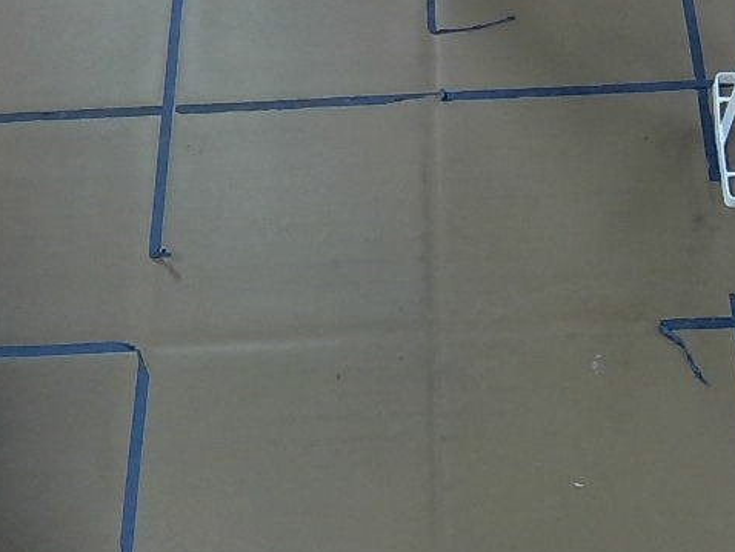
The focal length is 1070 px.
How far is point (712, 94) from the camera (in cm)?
95.3
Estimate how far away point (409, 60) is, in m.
0.998
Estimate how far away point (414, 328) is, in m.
0.890
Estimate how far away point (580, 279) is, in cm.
90.1
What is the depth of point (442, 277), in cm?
90.9
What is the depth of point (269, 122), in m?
0.980
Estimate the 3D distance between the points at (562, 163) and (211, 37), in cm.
36.1
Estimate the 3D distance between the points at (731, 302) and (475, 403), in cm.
22.9
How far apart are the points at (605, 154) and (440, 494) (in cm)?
34.0
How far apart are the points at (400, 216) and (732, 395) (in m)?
0.317
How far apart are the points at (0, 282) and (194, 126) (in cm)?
22.1
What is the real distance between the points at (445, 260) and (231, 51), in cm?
30.7
